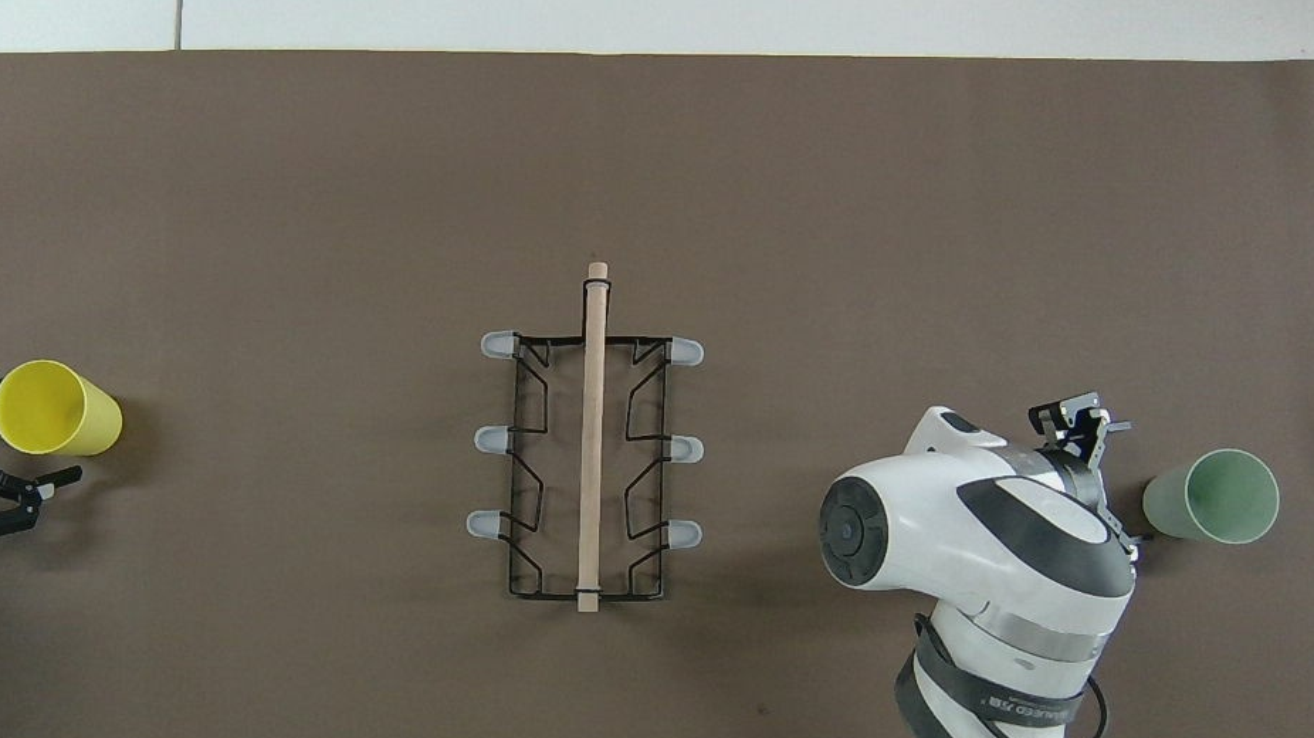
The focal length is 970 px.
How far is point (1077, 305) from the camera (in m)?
0.875
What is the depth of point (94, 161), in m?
0.886
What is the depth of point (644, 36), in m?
0.907
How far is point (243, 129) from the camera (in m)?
0.892
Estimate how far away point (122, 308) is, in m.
0.874
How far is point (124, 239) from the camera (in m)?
0.880
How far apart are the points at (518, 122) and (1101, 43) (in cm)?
54.8
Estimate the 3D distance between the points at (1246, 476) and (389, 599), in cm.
72.3
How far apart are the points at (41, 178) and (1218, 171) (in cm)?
107.1
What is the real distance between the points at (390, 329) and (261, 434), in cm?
14.8
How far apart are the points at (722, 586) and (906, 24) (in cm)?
54.9
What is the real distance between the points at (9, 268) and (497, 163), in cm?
45.2
